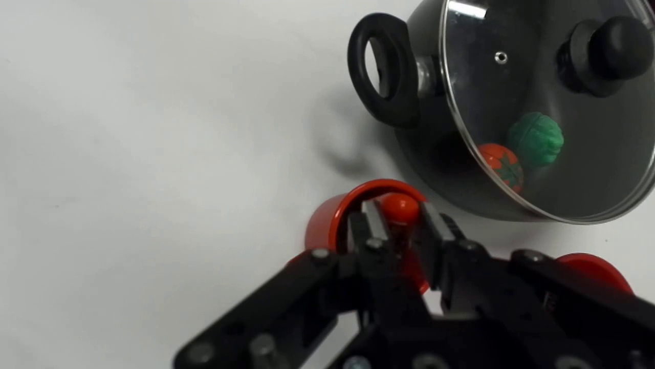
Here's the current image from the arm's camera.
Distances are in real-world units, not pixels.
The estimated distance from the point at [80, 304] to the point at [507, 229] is 40.3 cm.
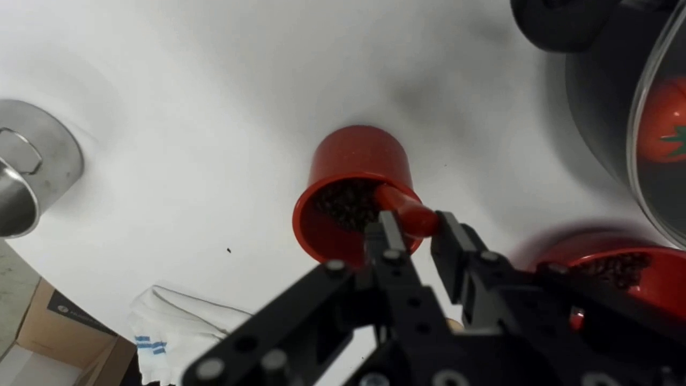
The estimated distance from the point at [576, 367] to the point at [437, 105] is 25.3 cm.
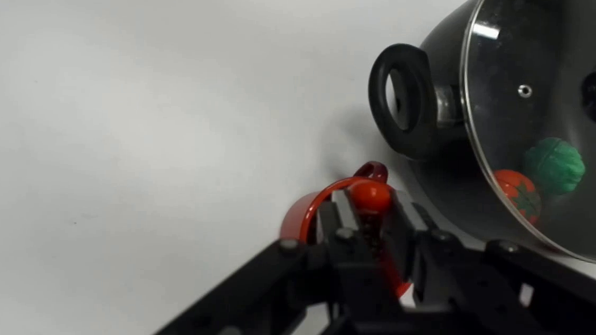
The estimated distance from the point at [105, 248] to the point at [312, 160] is 18.4 cm.
